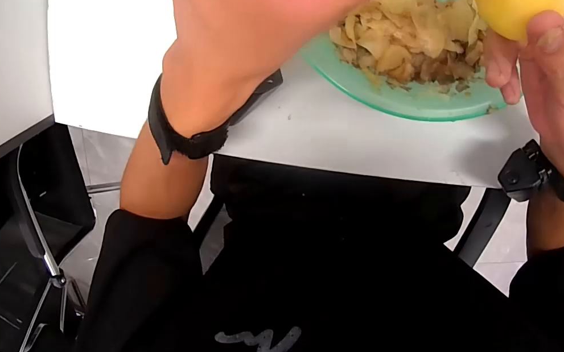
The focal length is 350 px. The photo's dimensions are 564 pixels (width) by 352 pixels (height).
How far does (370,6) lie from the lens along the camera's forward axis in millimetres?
218

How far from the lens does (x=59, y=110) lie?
0.34 m

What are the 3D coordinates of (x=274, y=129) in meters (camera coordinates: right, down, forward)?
(-0.006, -0.043, 0.318)

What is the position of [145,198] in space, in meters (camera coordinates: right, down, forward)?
(-0.125, 0.024, 0.305)

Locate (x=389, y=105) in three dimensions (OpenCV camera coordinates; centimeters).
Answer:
(7.0, -4.5, 21.5)

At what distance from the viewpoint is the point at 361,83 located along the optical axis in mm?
214

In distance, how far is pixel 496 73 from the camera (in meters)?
0.14

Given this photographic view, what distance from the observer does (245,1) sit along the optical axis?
0.12 m

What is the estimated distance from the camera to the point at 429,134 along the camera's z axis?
0.30 metres

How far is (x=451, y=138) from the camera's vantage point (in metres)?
0.30

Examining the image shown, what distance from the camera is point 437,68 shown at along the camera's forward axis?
0.734 feet

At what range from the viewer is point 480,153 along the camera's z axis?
30.5cm
